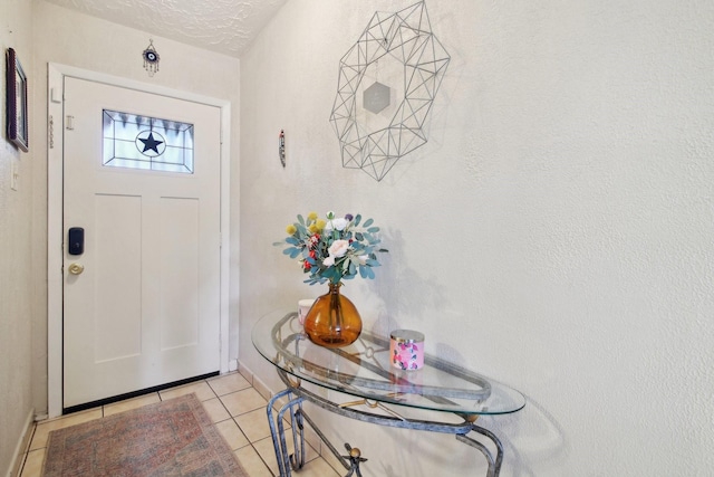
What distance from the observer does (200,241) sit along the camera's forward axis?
239cm

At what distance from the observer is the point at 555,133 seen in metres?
0.79

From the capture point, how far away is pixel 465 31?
0.98 m

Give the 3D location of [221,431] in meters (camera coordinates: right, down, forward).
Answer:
(-0.74, 1.05, 1.83)

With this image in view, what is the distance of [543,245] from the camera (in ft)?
2.67

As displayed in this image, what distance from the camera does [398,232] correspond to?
1.21m

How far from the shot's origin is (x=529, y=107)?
836 millimetres

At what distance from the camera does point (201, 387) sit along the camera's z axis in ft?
7.62

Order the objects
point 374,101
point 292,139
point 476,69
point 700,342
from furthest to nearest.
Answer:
point 292,139, point 374,101, point 476,69, point 700,342

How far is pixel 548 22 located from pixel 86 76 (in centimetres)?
243

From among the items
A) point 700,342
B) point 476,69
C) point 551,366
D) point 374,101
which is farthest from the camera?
point 374,101

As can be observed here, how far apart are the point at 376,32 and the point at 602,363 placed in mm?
1280

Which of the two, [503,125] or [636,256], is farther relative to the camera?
[503,125]

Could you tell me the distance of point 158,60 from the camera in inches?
86.7

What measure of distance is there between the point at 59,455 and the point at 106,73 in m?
2.10

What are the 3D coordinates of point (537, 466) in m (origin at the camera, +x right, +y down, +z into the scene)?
(0.45, 0.56, 0.83)

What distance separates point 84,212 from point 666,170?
262 centimetres

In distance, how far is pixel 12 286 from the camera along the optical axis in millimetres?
1475

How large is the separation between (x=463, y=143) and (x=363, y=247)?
43 centimetres

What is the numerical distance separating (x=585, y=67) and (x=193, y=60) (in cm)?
242

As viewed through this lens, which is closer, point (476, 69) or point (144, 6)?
point (476, 69)

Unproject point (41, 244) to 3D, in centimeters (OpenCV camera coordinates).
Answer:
(-179, 3, 191)

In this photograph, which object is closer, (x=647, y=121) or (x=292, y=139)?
(x=647, y=121)
